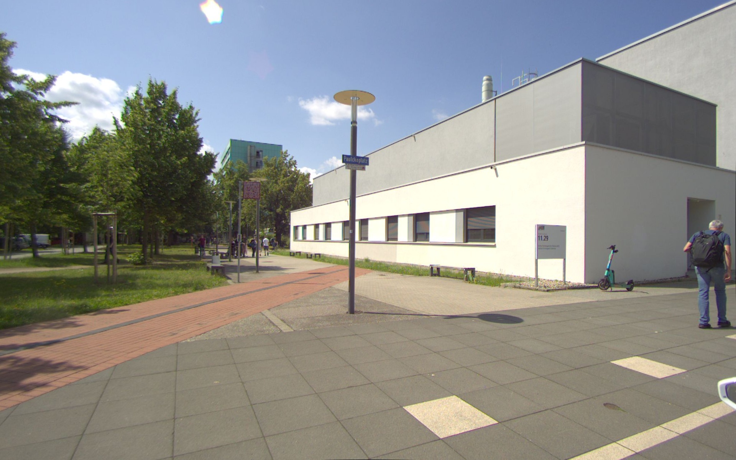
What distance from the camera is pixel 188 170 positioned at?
18.6m

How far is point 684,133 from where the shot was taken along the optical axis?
708 inches

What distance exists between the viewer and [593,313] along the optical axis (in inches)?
286

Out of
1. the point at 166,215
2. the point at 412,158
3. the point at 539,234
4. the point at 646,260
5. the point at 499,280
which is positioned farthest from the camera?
the point at 412,158

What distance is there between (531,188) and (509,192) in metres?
1.05

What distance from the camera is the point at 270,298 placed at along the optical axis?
893cm

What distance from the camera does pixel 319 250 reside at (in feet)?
113

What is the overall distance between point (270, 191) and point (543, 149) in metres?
52.4

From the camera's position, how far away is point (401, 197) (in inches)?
861

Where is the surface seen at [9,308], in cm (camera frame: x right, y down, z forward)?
(-635, 128, 664)

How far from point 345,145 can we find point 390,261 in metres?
15.6

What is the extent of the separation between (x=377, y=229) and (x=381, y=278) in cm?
1089

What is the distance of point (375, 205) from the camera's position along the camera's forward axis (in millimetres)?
24744

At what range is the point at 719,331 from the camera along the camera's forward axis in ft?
20.0

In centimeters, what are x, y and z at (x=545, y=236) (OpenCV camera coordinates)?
(518, 10, 1120)

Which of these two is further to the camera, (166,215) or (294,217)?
(294,217)

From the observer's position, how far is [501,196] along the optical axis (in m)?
15.0

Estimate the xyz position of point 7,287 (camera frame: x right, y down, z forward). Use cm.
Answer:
(-944, 136, 982)

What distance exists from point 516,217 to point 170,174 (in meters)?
16.6

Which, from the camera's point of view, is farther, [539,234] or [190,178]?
[190,178]

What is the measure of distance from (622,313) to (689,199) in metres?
12.8

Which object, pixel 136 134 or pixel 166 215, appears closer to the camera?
pixel 136 134

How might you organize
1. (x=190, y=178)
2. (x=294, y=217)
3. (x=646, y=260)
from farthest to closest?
(x=294, y=217)
(x=190, y=178)
(x=646, y=260)
